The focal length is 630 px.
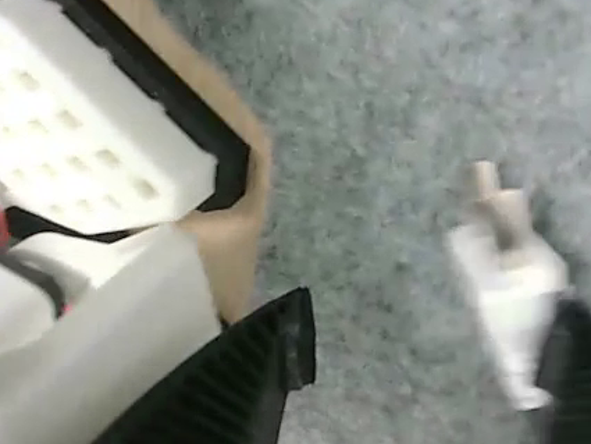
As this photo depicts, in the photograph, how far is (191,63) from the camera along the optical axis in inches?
5.21

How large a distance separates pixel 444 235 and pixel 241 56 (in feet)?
0.179

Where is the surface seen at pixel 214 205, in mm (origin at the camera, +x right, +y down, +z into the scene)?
(-18, -4, 144)

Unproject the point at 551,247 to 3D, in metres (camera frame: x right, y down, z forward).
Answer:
(0.050, 0.005, 0.118)

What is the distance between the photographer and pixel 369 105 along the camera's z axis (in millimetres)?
120

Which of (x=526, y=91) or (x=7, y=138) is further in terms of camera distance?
(x=7, y=138)

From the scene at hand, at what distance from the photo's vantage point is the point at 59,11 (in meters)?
0.135

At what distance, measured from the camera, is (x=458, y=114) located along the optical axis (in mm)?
113

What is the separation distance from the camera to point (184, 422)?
0.093 metres

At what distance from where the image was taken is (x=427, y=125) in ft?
0.383

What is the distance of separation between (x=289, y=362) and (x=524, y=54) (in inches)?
2.69

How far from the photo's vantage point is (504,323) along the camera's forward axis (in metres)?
0.118

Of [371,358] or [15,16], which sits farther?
[371,358]

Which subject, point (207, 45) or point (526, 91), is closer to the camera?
point (526, 91)

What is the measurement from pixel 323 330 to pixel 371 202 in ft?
0.127

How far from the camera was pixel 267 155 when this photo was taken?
0.135 m

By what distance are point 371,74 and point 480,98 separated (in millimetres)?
21
